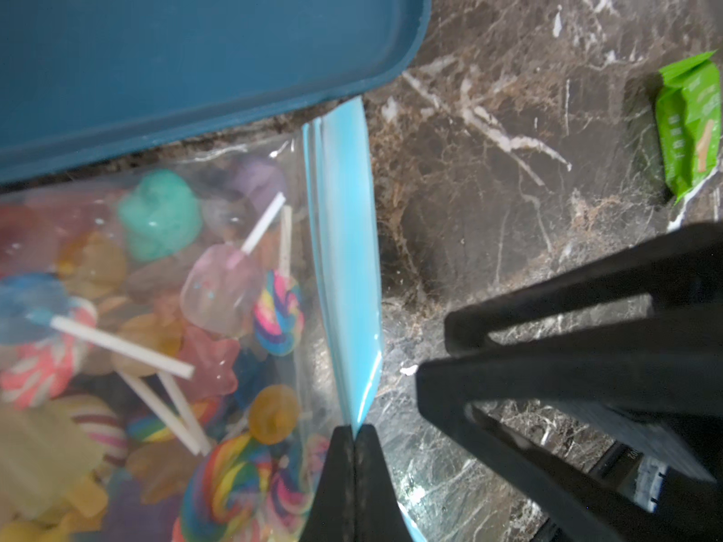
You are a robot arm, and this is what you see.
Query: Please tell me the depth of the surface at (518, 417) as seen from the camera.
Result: 6.8 inches or so.
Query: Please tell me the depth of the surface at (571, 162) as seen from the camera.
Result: 6.8 inches or so.
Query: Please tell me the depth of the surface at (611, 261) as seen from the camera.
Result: 3.6 inches or so.
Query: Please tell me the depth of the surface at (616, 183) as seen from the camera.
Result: 7.6 inches or so.
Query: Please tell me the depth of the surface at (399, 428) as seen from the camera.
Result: 5.4 inches or so.
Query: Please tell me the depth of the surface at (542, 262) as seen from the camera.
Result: 6.7 inches or so.
